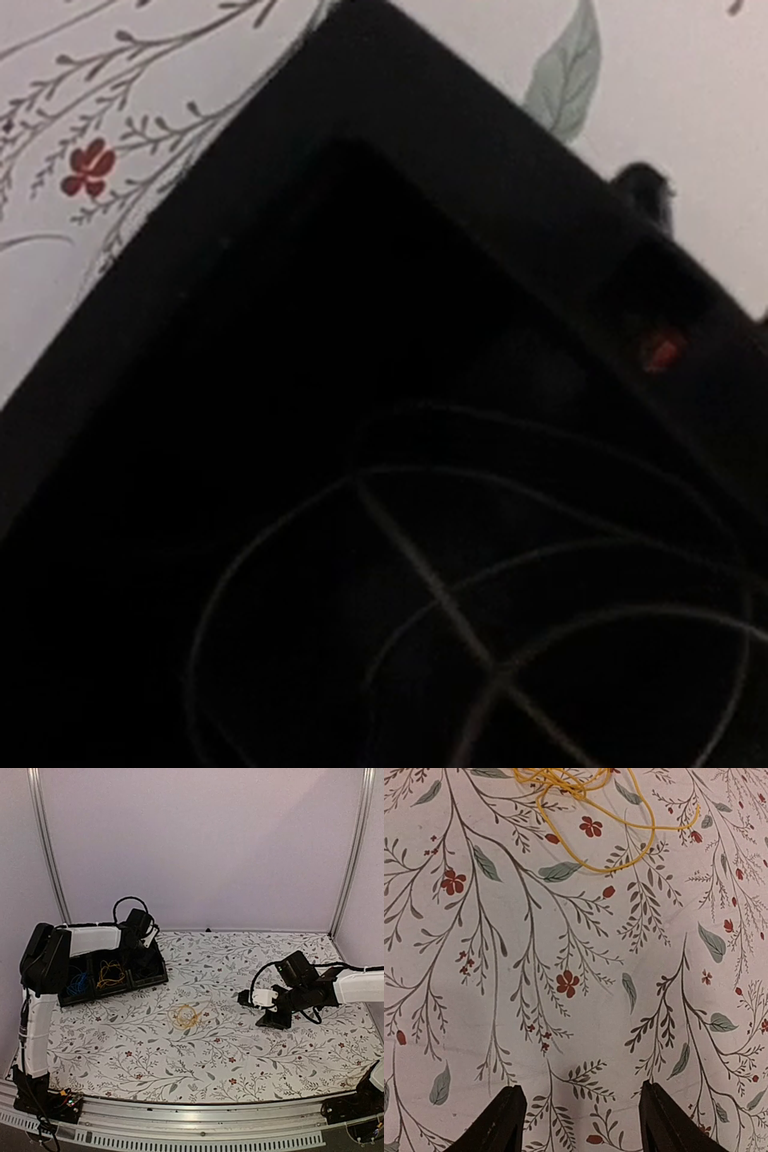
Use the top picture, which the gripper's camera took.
Input: The tray at (385, 80): offset from the fingertips, in the hand frame? Give it in cm. Format: JSON Positive means right and up and forward.
Output: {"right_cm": -0.3, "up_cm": 7.7, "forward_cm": -0.1}
